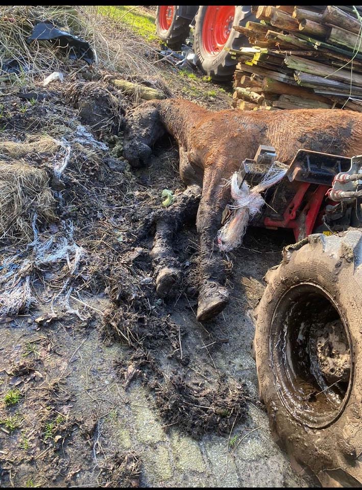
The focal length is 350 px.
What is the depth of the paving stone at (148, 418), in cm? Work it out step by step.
Edge pixels: (131, 389), (158, 442)
Physical span ~ 39.3 cm
Span in pixels = sqrt((158 - 131)**2 + (442 - 389)**2) = 59 px
Distance from the camera = focal length * physical span / span in pixels = 350 * 39.3 / 59 = 233.1 cm
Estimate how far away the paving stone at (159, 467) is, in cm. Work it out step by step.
Edge pixels: (158, 444), (158, 487)
Physical span ~ 26.3 cm
Span in pixels = 487 - 444 = 43 px
Distance from the camera = focal length * physical span / span in pixels = 350 * 26.3 / 43 = 214.1 cm
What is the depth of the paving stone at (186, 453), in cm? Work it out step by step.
Edge pixels: (176, 433), (185, 472)
Physical span ~ 25.6 cm
Span in pixels = sqrt((185 - 176)**2 + (472 - 433)**2) = 40 px
Distance from the camera = focal length * physical span / span in pixels = 350 * 25.6 / 40 = 224.0 cm
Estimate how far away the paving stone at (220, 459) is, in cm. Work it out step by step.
Edge pixels: (215, 437), (229, 487)
Physical span ~ 33.0 cm
Span in pixels = sqrt((229 - 215)**2 + (487 - 437)**2) = 52 px
Distance from the camera = focal length * physical span / span in pixels = 350 * 33.0 / 52 = 222.1 cm
